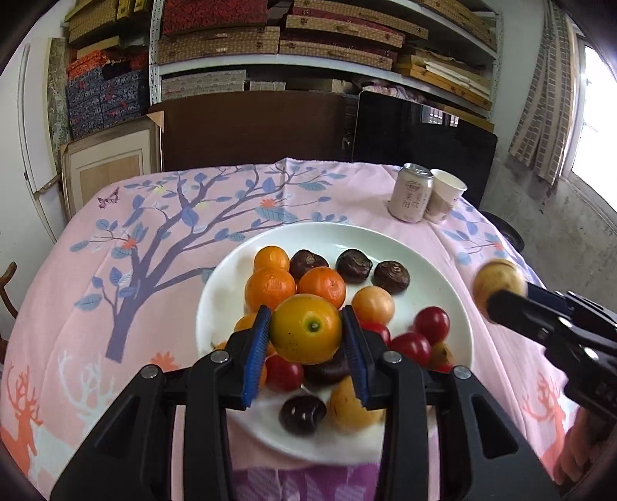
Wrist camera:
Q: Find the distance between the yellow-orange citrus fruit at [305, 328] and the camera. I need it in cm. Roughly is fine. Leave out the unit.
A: 10
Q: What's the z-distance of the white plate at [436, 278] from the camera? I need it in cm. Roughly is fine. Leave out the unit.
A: 24
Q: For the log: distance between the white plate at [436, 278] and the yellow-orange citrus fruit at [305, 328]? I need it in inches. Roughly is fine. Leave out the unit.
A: 8
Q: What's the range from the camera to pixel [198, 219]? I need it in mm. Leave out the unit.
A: 324
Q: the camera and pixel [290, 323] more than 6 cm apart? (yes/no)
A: Yes.
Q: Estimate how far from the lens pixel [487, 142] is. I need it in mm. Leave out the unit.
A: 977
